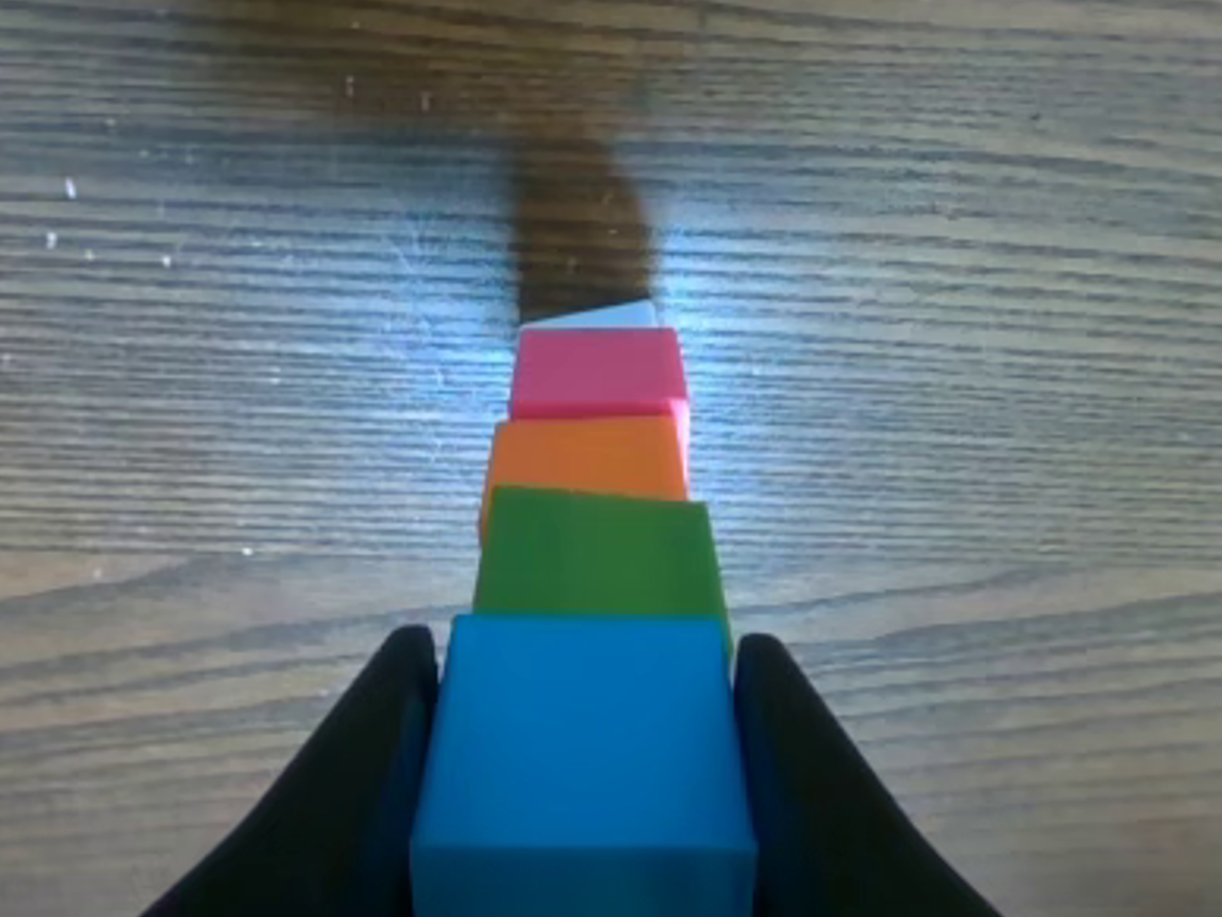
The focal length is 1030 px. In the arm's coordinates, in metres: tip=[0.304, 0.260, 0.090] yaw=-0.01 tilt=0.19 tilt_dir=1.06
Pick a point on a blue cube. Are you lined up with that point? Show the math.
Blue cube: at (587, 814)
Where the gripper would land: (588, 678)
Gap right in the picture ≈ 0.000 m
Gap up in the picture ≈ 0.002 m
Picture right, in the arm's axes = (cos(yaw), sin(yaw)) = (cos(-0.01), sin(-0.01)) = (1.000, -0.010)
Picture up, in the arm's axes = (-sin(yaw), cos(yaw)) = (0.010, 1.000)
Move = gap right * picture right + gap up * picture up = 0.000 * (1.000, -0.010) + 0.002 * (0.010, 1.000) = (0.000, 0.002) m
Goal = tip + move = (0.304, 0.260) + (0.000, 0.002) = (0.304, 0.262) m
Distance to move = sqrt(0.000^2 + 0.002^2) = 0.002 m
Lined up (within 0.02 m)? 0.002 < 0.02, so yes
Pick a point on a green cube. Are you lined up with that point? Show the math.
Green cube: at (593, 553)
Where the gripper would land: (588, 678)
Gap right in the picture ≈ 0.001 m
Gap up in the picture ≈ 0.000 m
Picture right, in the arm's axes = (cos(yaw), sin(yaw)) = (cos(-0.01), sin(-0.01)) = (1.000, -0.010)
Picture up, in the arm's axes = (-sin(yaw), cos(yaw)) = (0.010, 1.000)
Move = gap right * picture right + gap up * picture up = 0.001 * (1.000, -0.010) + 0.000 * (0.010, 1.000) = (0.001, 0.000) m
Goal = tip + move = (0.304, 0.260) + (0.001, 0.000) = (0.305, 0.260) m
Distance to move = sqrt(0.001^2 + 0.000^2) = 0.001 m
Lined up (within 0.02 m)? 0.001 < 0.02, so yes
